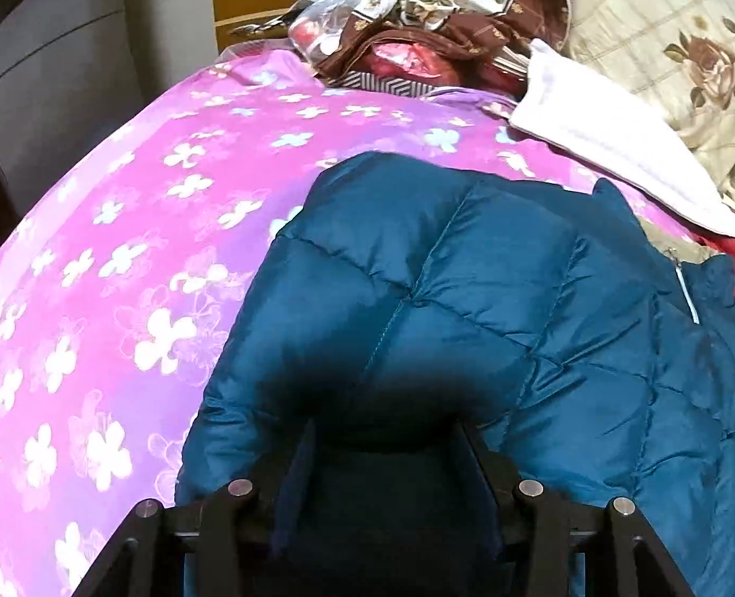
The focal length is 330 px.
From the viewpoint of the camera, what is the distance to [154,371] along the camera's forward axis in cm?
14.7

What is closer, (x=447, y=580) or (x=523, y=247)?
(x=447, y=580)

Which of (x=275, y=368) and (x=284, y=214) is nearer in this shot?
(x=275, y=368)

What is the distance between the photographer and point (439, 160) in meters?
0.282

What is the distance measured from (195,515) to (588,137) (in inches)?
19.21

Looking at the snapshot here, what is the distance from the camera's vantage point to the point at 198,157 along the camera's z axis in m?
0.285

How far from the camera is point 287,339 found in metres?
0.118

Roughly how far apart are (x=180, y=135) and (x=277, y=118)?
0.119 metres

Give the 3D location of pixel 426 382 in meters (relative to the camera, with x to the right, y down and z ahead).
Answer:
(0.022, 0.031, 0.116)

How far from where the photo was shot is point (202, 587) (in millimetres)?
36

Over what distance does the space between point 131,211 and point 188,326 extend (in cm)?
16.5

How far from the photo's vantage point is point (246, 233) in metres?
0.210

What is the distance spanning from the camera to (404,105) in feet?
1.248

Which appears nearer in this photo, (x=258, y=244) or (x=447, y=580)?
(x=447, y=580)

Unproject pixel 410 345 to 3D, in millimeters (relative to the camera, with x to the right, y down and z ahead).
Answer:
(16, 17, 121)

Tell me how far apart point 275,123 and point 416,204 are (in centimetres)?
27.5

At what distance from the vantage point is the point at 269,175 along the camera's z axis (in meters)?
0.257

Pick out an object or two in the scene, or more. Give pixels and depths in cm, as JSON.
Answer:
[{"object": "jacket", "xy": [427, 294], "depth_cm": 13.0}, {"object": "sheet", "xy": [107, 283], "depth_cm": 18.6}]
